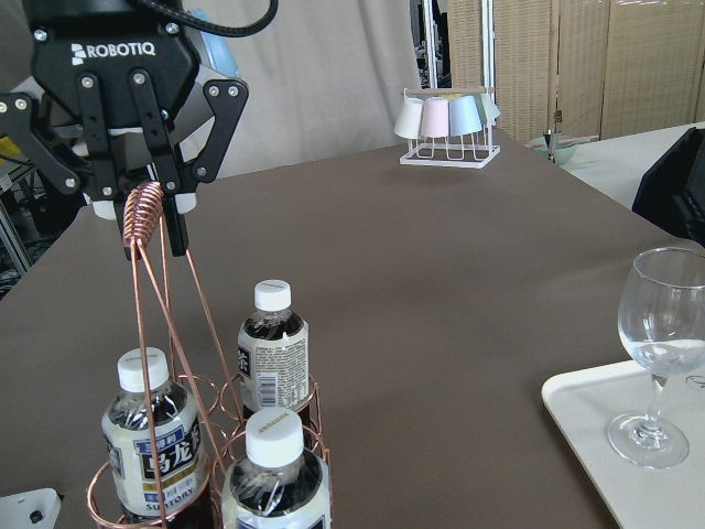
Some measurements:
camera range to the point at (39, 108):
26.3 cm
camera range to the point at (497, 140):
139.3 cm
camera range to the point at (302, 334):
43.6 cm
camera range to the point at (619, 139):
154.4 cm
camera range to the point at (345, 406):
60.2 cm
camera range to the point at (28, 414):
67.8 cm
